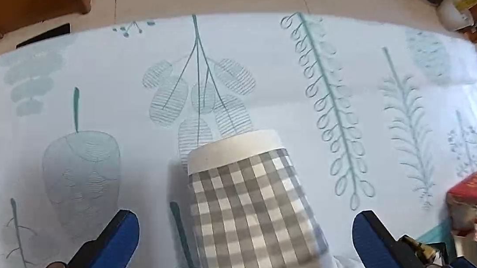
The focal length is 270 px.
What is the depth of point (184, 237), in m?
0.156
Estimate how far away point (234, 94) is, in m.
0.180
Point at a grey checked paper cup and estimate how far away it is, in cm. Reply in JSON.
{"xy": [264, 254], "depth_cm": 11.1}
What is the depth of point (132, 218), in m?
0.105
